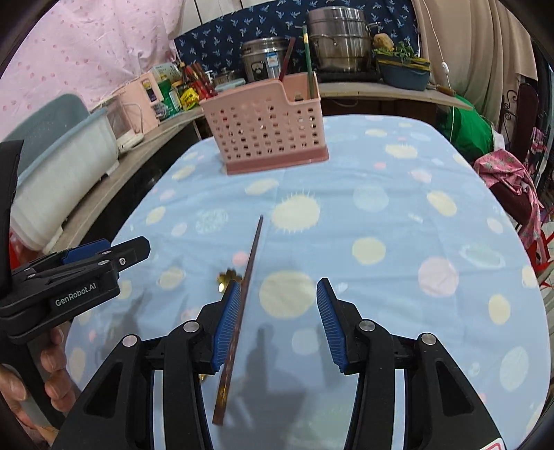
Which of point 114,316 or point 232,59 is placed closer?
point 114,316

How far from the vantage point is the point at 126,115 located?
1.813 ft

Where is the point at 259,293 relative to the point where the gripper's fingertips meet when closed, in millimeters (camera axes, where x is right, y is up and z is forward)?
(-20, -22, 73)

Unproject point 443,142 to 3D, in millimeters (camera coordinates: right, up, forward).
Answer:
(355, 195, 328)

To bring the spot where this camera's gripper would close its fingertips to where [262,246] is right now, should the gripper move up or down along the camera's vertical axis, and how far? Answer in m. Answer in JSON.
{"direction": "up", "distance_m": 0.021}

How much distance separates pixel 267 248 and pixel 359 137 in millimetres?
302

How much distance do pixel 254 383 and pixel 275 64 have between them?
1084 millimetres

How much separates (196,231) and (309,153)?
0.212m

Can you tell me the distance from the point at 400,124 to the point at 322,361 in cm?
50.7

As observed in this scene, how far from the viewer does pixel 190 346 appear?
0.065 meters

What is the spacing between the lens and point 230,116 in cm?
29.1

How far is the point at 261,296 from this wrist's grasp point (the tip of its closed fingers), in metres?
0.077

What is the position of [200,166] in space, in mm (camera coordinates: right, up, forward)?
(-170, 145, 435)

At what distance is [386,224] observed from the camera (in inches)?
8.65

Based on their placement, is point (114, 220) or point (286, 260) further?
point (114, 220)

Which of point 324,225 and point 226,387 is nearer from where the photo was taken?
point 226,387

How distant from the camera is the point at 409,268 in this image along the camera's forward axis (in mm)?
179

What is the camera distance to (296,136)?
1.019 feet

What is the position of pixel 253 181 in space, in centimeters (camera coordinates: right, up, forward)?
(-4.1, 8.3, 33.7)

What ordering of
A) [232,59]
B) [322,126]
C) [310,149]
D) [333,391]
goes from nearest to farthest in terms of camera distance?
[333,391], [322,126], [310,149], [232,59]

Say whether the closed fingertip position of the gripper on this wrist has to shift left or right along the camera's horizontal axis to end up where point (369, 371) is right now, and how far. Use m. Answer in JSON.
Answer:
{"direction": "right", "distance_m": 0.027}

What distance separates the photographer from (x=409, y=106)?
63.3cm

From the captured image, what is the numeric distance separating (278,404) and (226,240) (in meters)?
0.194

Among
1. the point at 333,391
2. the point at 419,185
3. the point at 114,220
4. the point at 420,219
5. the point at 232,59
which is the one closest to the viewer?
the point at 333,391

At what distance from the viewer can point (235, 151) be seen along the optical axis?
340 millimetres

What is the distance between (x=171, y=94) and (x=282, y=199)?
2.873 ft

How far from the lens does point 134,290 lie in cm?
23.6
